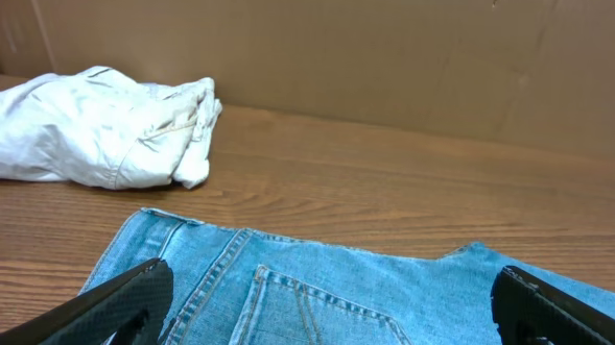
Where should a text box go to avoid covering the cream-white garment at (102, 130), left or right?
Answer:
Right.
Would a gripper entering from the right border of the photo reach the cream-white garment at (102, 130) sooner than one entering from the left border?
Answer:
No.
